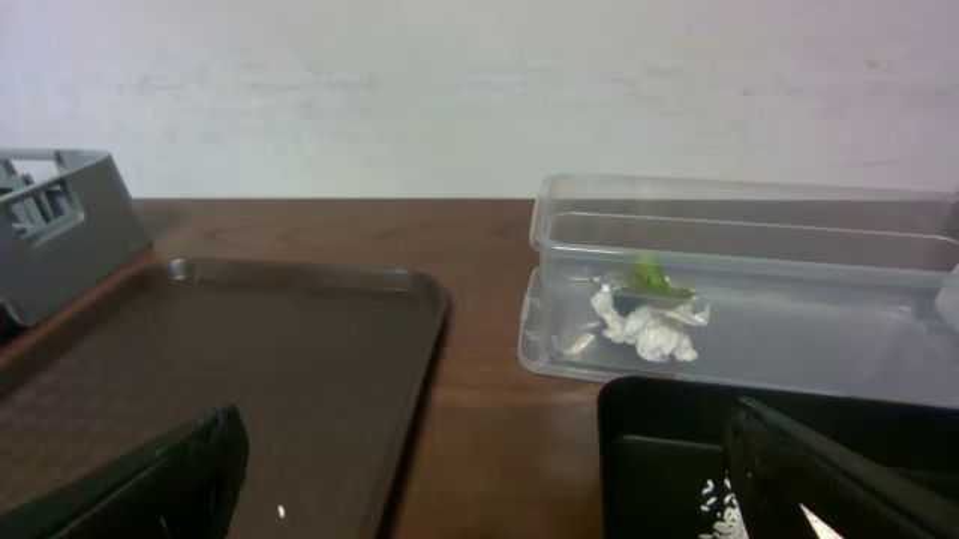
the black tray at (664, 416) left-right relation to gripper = right
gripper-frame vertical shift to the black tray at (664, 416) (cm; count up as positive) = -12.8
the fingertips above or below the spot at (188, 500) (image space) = above
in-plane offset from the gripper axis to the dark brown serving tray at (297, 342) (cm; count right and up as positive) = (-13.8, -13.6)
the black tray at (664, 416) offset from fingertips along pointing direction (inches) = 6.0
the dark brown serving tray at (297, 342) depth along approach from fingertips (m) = 0.244
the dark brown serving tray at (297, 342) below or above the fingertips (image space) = above
